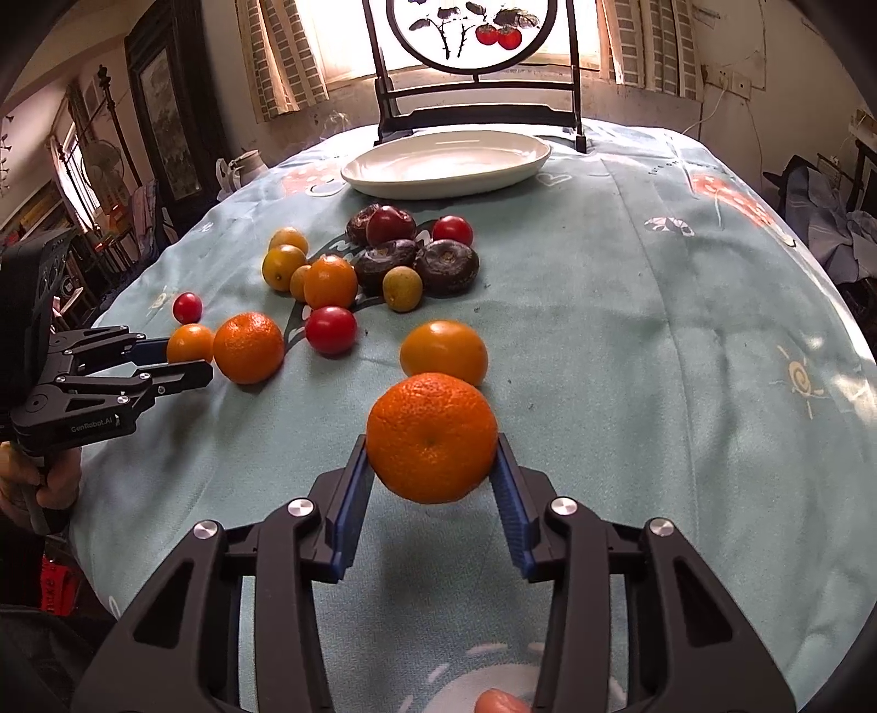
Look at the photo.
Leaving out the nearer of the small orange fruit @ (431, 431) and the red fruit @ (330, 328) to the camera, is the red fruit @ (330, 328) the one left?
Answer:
yes
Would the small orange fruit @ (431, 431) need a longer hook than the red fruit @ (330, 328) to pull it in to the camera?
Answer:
no
